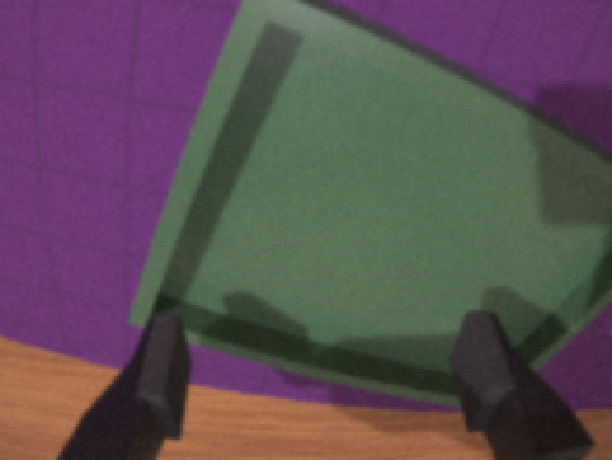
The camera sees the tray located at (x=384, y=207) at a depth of 14 cm.
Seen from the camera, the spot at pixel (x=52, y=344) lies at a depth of 19 cm.
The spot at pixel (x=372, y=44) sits 10 cm from the camera.
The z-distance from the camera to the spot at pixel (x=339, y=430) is 23 cm.
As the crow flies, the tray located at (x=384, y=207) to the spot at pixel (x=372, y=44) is 5 cm.
